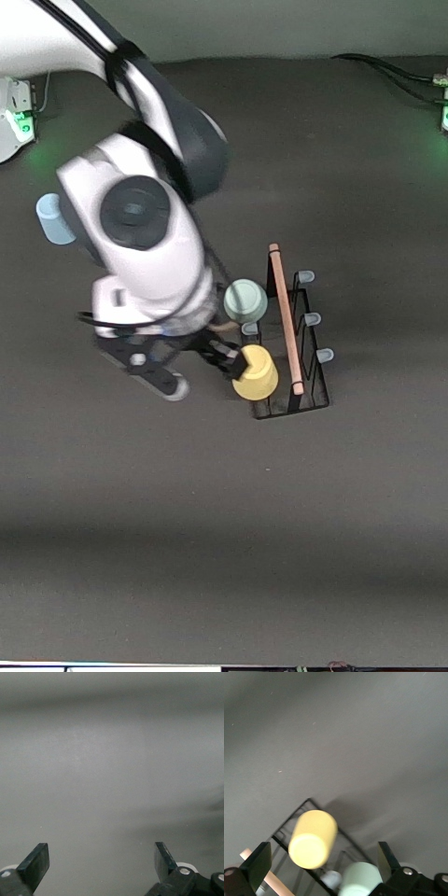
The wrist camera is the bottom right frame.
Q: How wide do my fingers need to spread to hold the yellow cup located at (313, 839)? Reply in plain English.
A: Maybe 2.5 in.
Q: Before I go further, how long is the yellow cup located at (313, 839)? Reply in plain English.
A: Looks like 3.8 in.
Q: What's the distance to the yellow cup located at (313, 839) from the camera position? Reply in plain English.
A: Depth: 10.1 in.
